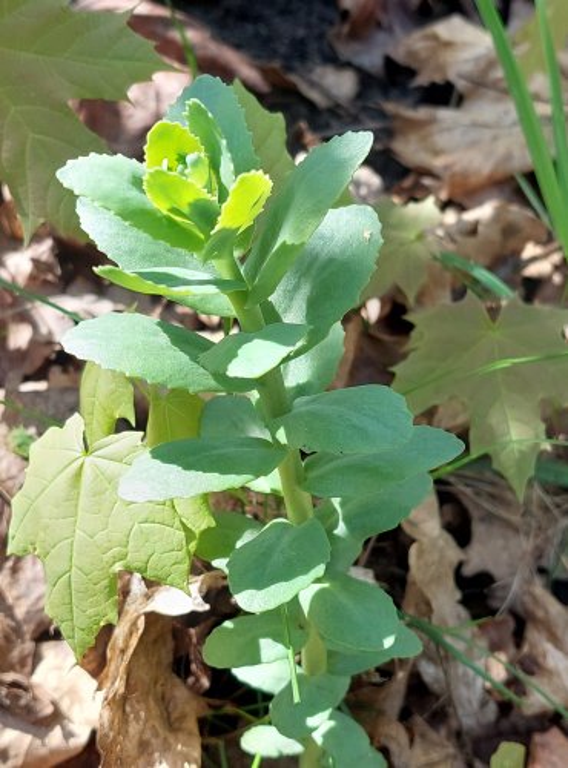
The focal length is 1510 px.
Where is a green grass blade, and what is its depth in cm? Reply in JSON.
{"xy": [475, 275], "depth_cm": 57.9}
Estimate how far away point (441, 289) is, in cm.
60.8
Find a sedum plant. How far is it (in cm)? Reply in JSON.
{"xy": [232, 415], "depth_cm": 42.4}
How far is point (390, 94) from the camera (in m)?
0.691
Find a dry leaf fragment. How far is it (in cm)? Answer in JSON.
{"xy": [442, 612], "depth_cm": 52.6}
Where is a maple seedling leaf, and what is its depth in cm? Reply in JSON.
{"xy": [95, 529], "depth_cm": 44.8}
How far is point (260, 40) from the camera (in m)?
0.686
